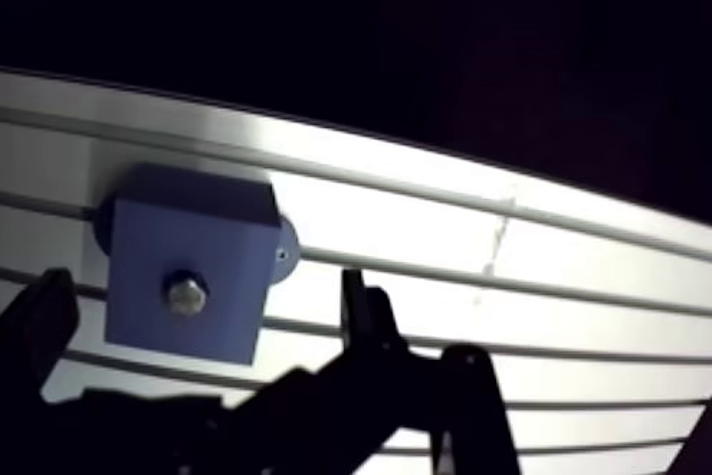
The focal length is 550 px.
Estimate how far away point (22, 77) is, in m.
0.27
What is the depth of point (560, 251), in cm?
34.3
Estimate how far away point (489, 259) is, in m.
0.34
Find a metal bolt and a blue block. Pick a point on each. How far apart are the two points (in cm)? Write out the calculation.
Metal bolt: at (186, 294), depth ≈ 24.0 cm
Blue block: at (196, 218), depth ≈ 23.7 cm
Offset in the image plane ≈ 3.4 cm
Depth offset = 24.0 - 23.7 = 0.3 cm
Total distance = sqrt(offset in the image plane^2 + depth offset^2) = sqrt(3.4^2 + 0.3^2) = 3.4 cm
